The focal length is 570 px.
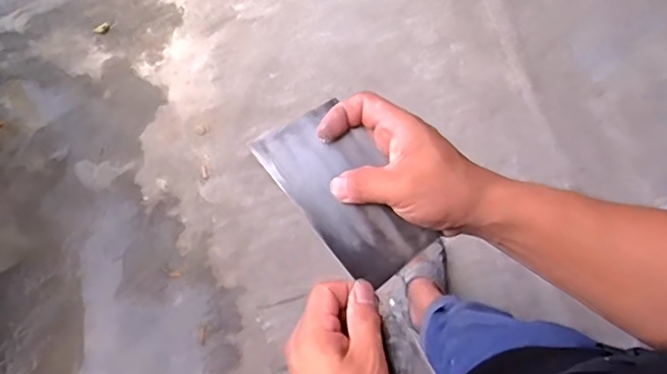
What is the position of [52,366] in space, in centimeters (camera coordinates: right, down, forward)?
(-70.1, 44.8, 142.5)

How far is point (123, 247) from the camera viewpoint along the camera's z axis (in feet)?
4.834

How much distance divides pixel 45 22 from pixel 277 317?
127.2cm

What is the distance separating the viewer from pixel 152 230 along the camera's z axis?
1.550m

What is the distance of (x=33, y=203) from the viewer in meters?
1.539

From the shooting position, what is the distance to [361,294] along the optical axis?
39.3cm

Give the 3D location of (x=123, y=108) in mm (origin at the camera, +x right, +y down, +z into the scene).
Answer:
(-636, -238, 1737)

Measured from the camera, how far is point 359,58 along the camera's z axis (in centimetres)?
176.7

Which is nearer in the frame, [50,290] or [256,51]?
[50,290]

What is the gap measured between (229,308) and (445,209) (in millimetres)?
1227

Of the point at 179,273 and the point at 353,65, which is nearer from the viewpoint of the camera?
the point at 179,273

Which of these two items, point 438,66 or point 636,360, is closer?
point 636,360

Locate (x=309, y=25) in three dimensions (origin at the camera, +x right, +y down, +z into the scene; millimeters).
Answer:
(-76, -511, 1811)

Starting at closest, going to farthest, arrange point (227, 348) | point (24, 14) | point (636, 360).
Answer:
1. point (636, 360)
2. point (227, 348)
3. point (24, 14)

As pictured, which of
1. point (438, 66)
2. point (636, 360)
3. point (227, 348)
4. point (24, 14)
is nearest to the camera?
point (636, 360)

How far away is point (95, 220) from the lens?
148.2 centimetres

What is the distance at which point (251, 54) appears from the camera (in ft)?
5.912

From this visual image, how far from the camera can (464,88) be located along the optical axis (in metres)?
1.656

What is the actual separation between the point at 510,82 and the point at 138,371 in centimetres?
125.0

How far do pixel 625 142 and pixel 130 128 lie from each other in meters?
1.396

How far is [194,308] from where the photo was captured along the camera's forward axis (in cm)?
148.4

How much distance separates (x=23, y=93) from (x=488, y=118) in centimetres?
139.3

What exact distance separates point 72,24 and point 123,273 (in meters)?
0.966
